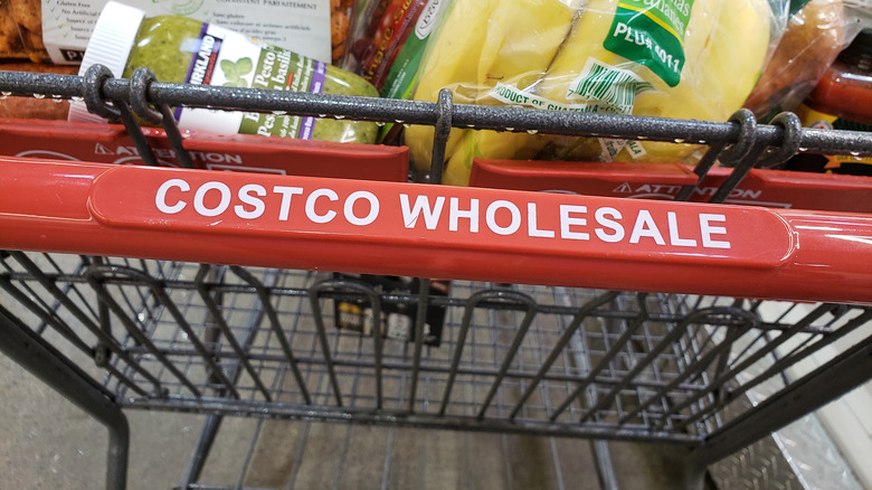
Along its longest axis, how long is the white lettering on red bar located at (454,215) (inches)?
approx. 8.0 inches

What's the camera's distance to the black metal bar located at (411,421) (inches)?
approx. 16.4 inches

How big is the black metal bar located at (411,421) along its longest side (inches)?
approx. 14.6 inches

